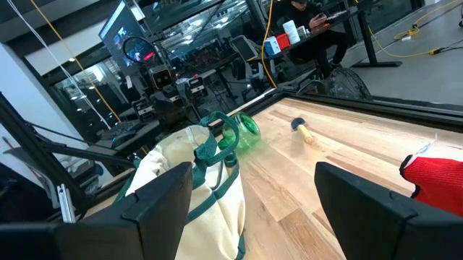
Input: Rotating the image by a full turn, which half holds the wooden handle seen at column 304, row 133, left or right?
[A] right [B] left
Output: [A] right
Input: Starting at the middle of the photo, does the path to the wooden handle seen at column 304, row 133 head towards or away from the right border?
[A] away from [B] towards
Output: [B] towards
